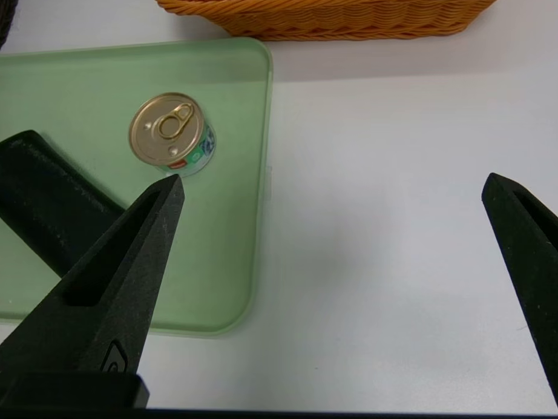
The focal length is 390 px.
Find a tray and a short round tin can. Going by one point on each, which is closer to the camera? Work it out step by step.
Tray: at (67, 94), depth ~ 39.7 cm
Short round tin can: at (172, 139), depth ~ 32.1 cm
Compare the depths: 32.1 < 39.7
Closer: short round tin can
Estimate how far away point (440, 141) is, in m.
0.321
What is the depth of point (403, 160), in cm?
32.1
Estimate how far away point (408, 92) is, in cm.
33.9
